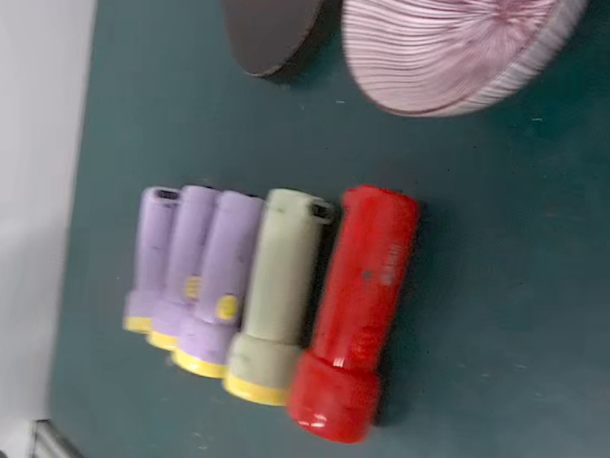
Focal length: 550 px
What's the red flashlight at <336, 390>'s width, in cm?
3.6 cm.
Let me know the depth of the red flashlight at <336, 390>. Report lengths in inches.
10.9 in.
